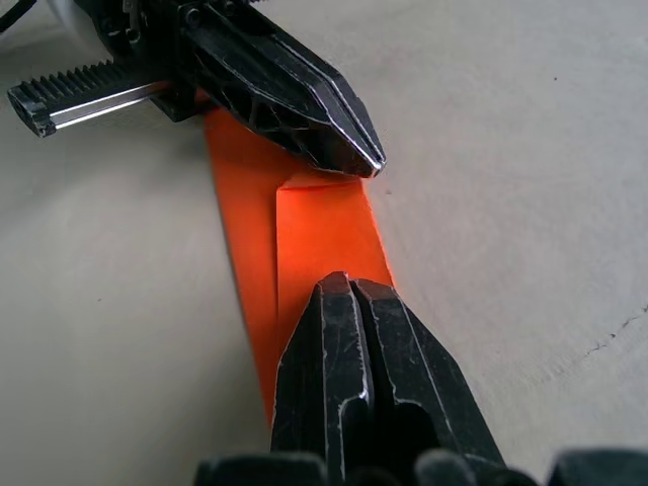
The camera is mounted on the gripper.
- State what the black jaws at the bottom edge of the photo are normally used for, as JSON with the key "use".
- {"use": "gripping and holding objects"}
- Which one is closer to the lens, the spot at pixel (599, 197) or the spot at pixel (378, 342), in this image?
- the spot at pixel (378, 342)
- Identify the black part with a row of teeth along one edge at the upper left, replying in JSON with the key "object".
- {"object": "toothed rack of a robot gripper"}
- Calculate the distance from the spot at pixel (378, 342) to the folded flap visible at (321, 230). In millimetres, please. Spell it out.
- fifty-four millimetres
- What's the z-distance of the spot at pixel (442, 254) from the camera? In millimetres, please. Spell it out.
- one hundred eleven millimetres
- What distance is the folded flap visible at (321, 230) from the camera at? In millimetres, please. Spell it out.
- one hundred seventeen millimetres
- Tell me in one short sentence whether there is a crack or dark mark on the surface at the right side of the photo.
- Yes, there is a thin dark crack-like mark on the surface at the right.
